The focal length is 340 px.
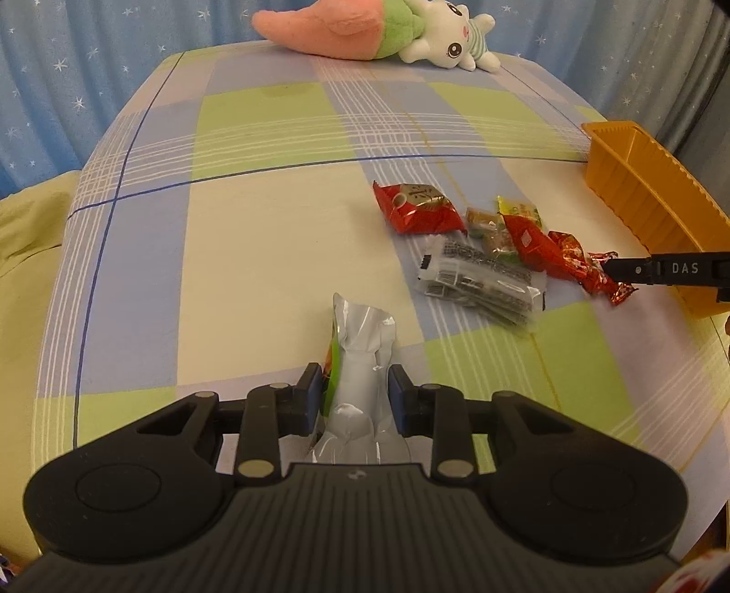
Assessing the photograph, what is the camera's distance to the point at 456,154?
305mm

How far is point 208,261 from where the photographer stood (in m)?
0.216

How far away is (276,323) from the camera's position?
0.643ft

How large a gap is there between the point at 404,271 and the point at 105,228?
243mm

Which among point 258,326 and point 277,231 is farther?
point 277,231

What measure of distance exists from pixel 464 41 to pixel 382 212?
0.393m

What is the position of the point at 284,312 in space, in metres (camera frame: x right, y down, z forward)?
(-0.043, 0.014, 0.200)

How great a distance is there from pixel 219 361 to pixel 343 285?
0.088 m

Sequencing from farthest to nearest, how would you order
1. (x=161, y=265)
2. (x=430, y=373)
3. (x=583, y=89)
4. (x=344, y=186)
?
(x=583, y=89)
(x=344, y=186)
(x=161, y=265)
(x=430, y=373)

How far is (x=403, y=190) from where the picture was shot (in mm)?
223

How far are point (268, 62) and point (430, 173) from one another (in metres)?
0.327

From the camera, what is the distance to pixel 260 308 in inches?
7.89

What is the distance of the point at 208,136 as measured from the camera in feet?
0.965

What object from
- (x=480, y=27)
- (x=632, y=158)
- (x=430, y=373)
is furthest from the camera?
(x=480, y=27)

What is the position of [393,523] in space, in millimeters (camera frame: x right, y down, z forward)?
(6, 38, 45)

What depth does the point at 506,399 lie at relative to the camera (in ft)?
0.294

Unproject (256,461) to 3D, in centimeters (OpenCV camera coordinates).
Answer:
(-2.0, 3.5, 6.1)

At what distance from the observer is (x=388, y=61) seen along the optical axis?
1.420 ft

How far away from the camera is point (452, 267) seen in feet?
0.660

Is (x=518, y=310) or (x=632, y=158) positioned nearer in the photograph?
(x=518, y=310)

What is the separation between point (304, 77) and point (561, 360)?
1.381 ft

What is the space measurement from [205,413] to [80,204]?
293mm

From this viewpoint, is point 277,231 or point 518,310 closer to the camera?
point 518,310
